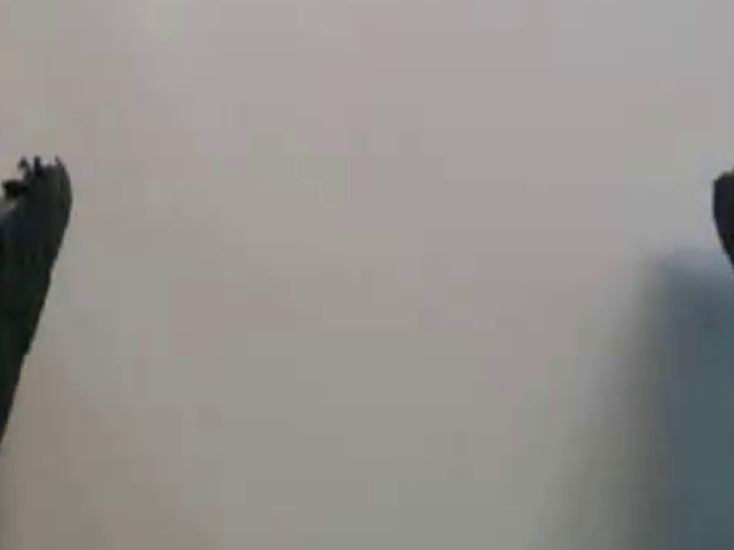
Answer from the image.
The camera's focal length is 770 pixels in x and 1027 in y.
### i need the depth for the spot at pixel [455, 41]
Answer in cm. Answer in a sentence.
The spot at pixel [455, 41] has a depth from the camera of 92.9 cm.

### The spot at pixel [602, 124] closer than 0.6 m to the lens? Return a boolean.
False

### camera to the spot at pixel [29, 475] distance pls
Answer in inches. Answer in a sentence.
The z-distance from the camera to the spot at pixel [29, 475] is 40.5 in.

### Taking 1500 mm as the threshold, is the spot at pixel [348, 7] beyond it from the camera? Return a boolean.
False

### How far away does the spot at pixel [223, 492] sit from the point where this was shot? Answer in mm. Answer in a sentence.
The z-distance from the camera to the spot at pixel [223, 492] is 1009 mm.

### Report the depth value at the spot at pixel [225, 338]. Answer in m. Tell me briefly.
The spot at pixel [225, 338] sits 0.990 m from the camera.

